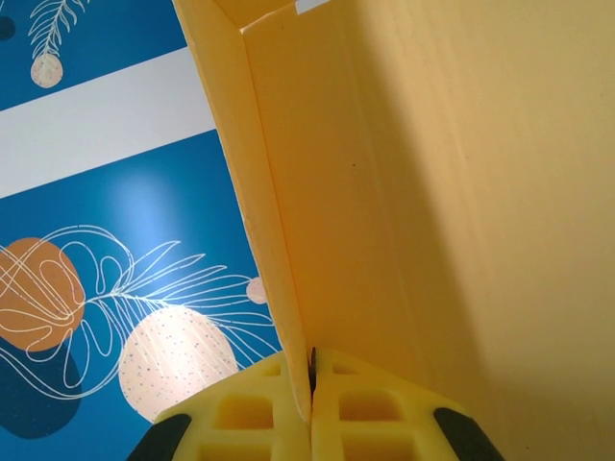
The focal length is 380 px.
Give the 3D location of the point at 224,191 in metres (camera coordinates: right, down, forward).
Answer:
(-0.114, -0.052, 0.515)

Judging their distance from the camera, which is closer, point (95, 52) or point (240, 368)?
point (240, 368)

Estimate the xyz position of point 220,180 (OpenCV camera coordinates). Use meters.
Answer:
(-0.119, -0.068, 0.516)

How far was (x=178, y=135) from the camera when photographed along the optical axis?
1.721 ft

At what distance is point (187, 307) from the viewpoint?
1.701 feet

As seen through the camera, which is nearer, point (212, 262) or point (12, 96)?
point (212, 262)

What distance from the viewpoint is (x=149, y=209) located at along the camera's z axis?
1.729 ft

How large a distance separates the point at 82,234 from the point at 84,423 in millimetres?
269

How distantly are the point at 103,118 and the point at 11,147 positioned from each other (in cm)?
15.0

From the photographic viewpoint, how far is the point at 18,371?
546 mm

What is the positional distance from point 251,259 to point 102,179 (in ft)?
0.808

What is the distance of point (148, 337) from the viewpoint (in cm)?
52.5

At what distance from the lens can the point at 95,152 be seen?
0.538 m

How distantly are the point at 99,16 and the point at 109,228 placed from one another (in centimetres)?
30.7

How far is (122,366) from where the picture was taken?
1.734 feet

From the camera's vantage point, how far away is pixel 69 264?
1.768ft
